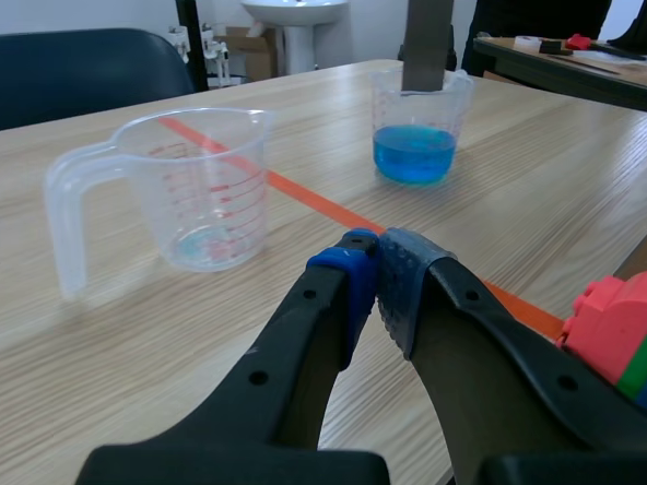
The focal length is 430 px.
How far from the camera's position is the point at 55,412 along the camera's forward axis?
7.73 inches

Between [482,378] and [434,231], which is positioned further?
[434,231]

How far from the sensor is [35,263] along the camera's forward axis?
0.964ft

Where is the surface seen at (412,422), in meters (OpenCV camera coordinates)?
(0.040, 0.082, 0.191)

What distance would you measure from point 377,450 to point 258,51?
2.902 metres

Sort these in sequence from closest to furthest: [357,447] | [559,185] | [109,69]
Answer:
[357,447], [559,185], [109,69]

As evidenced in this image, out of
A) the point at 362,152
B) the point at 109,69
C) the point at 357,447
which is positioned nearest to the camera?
the point at 357,447

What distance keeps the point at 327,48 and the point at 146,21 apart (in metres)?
1.122

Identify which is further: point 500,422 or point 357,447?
point 357,447

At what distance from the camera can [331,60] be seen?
2.856m

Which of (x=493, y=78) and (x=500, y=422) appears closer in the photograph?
(x=500, y=422)

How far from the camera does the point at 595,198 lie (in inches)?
14.93

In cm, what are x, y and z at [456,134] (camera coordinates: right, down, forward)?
(11.9, -9.6, 38.3)

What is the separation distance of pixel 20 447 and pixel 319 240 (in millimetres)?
206

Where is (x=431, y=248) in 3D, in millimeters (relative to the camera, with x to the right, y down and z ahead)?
(28, 2, 109)

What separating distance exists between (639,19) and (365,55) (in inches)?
81.21

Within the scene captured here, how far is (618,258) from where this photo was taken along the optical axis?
0.301 m

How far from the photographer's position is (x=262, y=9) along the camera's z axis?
248.2 cm

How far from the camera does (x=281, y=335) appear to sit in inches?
3.09

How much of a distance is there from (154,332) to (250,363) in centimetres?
18.9

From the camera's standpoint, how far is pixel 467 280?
0.094m

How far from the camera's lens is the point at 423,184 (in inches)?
15.78

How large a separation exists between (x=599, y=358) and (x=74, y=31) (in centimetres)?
76.1
